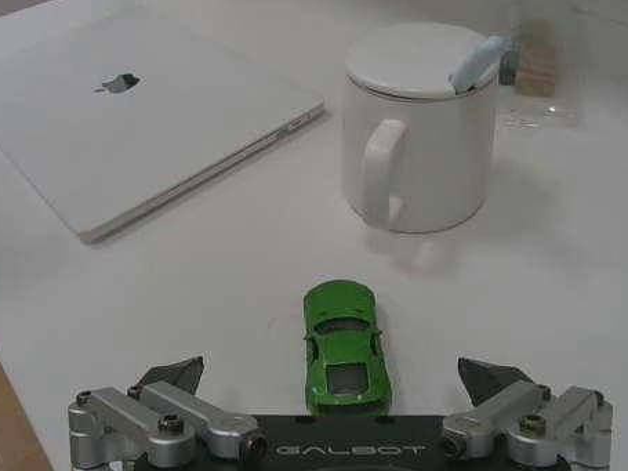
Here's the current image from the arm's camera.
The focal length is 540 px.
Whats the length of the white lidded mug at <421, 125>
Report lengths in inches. ~4.8 in.
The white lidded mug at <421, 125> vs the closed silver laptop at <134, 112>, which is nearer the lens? The white lidded mug.
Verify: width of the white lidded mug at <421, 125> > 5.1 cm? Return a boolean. True
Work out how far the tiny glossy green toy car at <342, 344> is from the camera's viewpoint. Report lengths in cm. ~24.8 cm.
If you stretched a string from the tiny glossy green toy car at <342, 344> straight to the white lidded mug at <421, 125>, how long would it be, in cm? ~11.8 cm.
